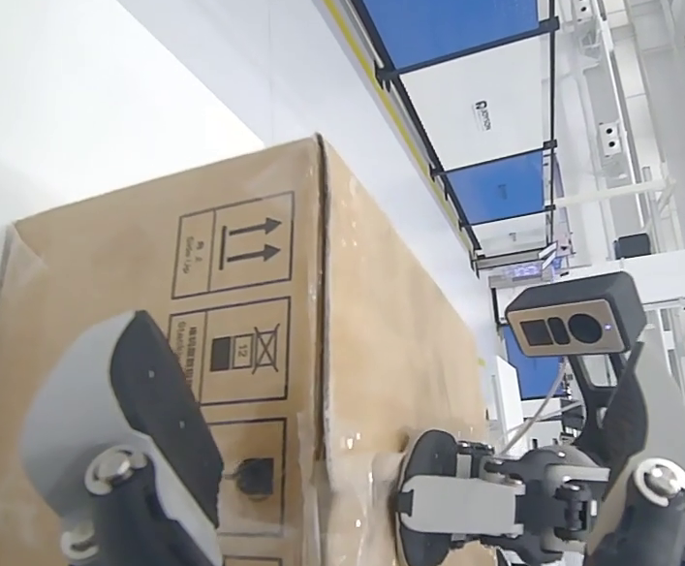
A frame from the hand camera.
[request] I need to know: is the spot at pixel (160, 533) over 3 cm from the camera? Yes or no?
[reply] yes
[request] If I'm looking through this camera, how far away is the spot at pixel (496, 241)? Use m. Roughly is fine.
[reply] About 5.84 m from the camera.
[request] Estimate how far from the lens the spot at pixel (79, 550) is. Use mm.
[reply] The depth is 73 mm.
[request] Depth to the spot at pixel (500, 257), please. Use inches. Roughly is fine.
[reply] It's 240 in away.
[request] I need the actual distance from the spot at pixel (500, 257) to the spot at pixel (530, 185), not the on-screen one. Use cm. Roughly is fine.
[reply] About 179 cm.
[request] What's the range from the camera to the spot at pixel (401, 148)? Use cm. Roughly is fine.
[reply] Its depth is about 342 cm.
